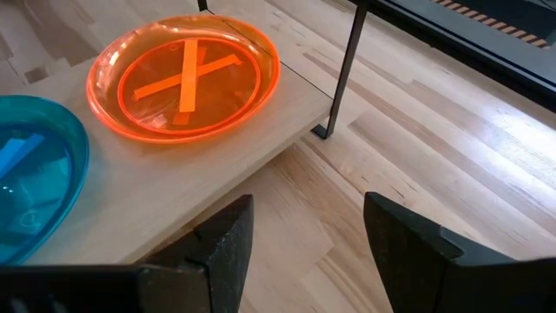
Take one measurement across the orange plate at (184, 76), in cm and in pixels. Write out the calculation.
Real size: about 15.3 cm
Edge pixels: (90, 102), (277, 55)
Size in pixels = sqrt((277 - 90)^2 + (102 - 55)^2) = 193 px
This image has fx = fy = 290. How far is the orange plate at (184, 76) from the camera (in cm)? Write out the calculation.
Depth = focal length * real size / size in pixels = 290 * 15.3 / 193 = 23.0 cm
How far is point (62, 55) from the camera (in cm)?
33.9
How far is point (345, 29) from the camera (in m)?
0.378
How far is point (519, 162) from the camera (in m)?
0.266
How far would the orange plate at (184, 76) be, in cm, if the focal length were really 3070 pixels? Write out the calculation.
Depth = focal length * real size / size in pixels = 3070 * 15.3 / 193 = 243.4 cm
